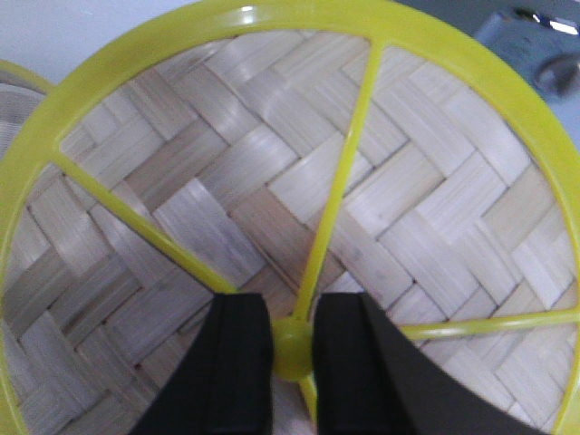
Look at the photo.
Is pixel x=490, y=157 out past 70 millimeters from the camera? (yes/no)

Yes.

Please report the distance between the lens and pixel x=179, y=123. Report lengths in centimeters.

14.1 centimeters.

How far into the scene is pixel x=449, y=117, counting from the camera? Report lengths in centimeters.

15.1 centimeters.

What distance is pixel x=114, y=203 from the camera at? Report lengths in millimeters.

136 millimeters.

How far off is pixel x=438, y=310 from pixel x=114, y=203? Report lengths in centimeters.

10.3 centimeters.

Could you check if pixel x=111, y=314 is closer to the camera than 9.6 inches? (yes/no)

Yes.

